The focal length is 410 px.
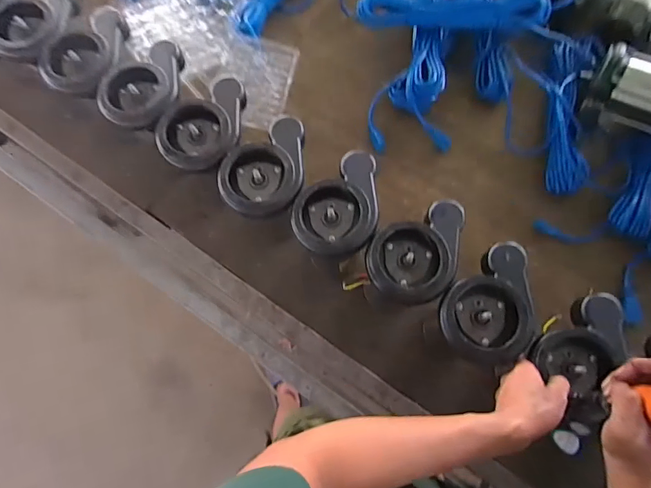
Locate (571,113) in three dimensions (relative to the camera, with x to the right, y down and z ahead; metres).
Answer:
(0.477, -0.251, 0.815)

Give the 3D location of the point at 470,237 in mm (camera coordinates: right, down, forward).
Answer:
(284, -11, 811)

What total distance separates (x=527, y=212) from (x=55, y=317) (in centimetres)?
160.3

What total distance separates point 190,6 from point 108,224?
0.48 m

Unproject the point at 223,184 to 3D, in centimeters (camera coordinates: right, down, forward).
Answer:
(-15.2, -8.8, 62.2)

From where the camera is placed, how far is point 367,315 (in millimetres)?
746

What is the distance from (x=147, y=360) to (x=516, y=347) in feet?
4.46

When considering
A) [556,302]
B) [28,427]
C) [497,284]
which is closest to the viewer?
[497,284]

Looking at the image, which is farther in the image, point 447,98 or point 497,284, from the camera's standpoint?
point 447,98

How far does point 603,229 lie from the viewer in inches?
30.18

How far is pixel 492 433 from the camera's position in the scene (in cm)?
42.9

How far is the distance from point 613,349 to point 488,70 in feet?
1.95

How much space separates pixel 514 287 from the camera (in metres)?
0.56

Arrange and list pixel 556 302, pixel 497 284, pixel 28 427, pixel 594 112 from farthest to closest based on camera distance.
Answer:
pixel 28 427 > pixel 594 112 > pixel 556 302 > pixel 497 284

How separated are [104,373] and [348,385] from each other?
3.752 feet

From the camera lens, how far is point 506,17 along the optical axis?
84.3 cm

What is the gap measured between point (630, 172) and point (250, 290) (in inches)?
30.14

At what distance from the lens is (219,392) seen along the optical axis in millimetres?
1532

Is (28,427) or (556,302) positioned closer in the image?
(556,302)

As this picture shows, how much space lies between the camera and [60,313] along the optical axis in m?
1.52

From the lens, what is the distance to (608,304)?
55.9 centimetres

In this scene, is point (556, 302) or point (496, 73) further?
point (496, 73)

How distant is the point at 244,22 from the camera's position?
0.91 metres
